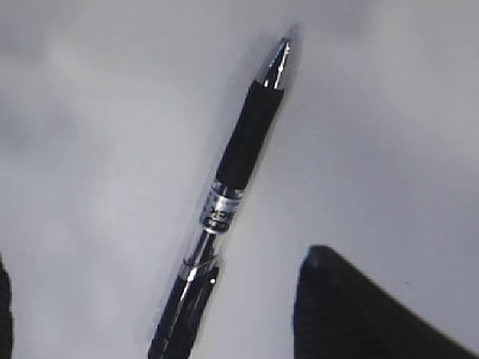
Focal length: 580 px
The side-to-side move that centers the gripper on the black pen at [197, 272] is 0.8 in to the right.
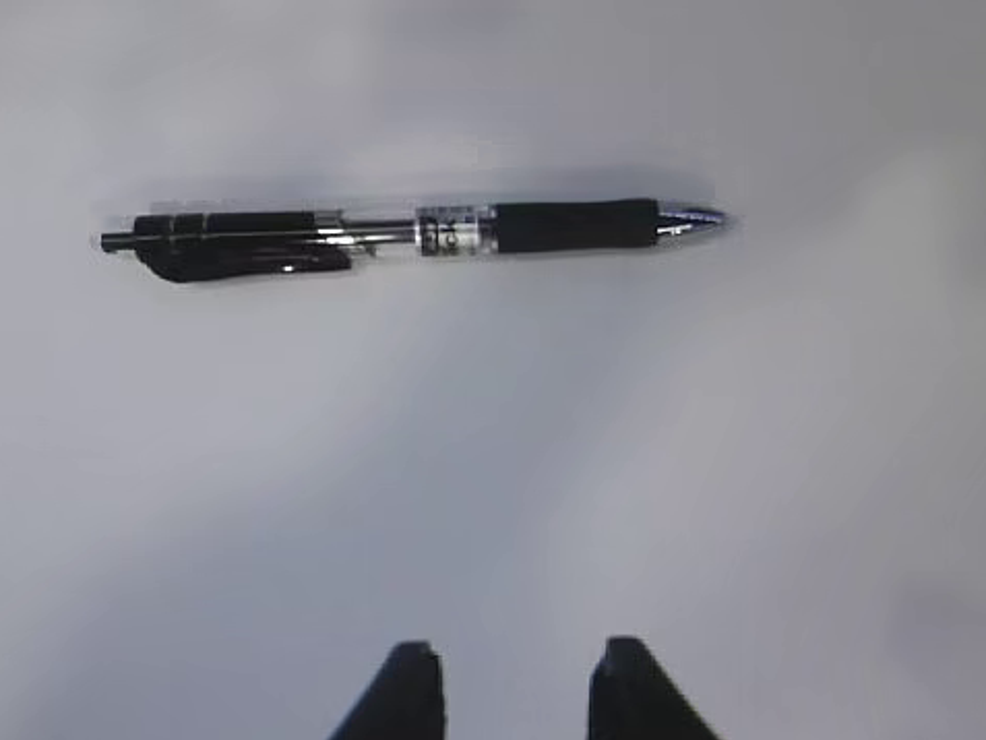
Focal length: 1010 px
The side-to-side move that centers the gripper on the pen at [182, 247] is 2.9 in to the left.
